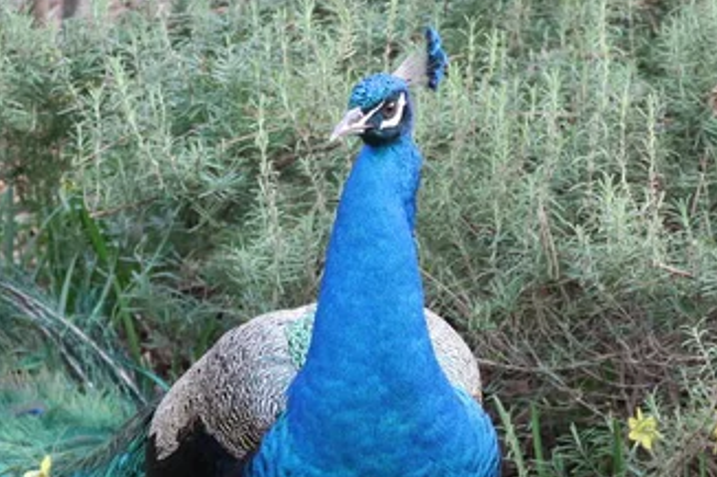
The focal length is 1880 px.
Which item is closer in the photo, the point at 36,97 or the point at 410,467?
the point at 410,467

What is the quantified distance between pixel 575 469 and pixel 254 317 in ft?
2.26

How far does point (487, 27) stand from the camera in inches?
163

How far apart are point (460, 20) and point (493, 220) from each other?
2.67 ft

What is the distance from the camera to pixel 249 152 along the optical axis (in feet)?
12.3

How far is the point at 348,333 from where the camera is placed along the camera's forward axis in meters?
2.90

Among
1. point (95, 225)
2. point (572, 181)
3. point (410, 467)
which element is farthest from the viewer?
point (95, 225)

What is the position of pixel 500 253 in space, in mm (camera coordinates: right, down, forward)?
(263, 29, 3507)

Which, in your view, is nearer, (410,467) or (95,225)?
(410,467)

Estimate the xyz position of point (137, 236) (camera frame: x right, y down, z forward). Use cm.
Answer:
(-49, -1, 411)

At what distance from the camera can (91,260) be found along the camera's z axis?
4235 millimetres

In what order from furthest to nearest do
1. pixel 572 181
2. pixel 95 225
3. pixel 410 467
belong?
pixel 95 225 → pixel 572 181 → pixel 410 467

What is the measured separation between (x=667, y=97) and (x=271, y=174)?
76 cm

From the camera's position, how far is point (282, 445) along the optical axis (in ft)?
9.72

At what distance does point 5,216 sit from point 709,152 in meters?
1.83

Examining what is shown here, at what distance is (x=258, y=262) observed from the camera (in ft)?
11.4

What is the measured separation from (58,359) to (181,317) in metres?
0.28

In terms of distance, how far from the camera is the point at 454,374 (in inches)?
127

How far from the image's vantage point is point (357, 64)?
12.8 ft

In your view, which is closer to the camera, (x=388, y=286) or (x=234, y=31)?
(x=388, y=286)

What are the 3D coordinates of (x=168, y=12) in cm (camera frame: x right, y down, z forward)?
(-43, -51, 427)

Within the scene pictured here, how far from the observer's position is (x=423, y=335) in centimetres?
294

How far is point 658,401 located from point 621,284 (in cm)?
32
